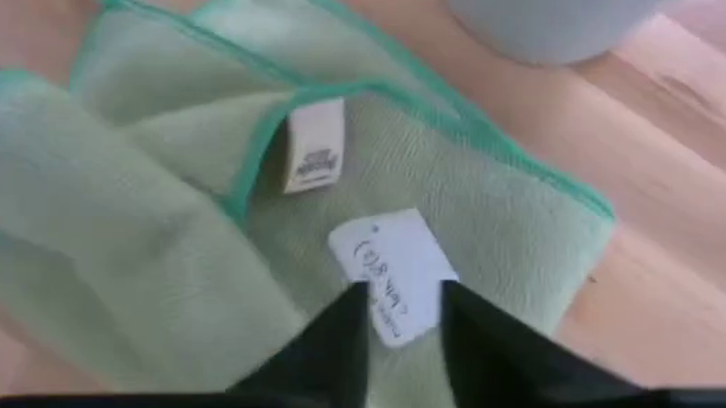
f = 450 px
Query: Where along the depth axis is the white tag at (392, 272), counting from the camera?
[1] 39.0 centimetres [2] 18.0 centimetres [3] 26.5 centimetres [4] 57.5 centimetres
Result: 2
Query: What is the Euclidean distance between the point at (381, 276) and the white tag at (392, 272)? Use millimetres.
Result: 5 millimetres.
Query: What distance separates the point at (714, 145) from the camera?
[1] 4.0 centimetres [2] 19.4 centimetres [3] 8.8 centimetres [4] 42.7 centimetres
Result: 2
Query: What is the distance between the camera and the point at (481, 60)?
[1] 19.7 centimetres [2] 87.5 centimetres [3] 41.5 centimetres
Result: 1
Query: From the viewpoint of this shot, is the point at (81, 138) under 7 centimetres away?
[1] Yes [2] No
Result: 2
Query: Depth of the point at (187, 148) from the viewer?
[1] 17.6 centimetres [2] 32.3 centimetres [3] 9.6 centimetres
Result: 1
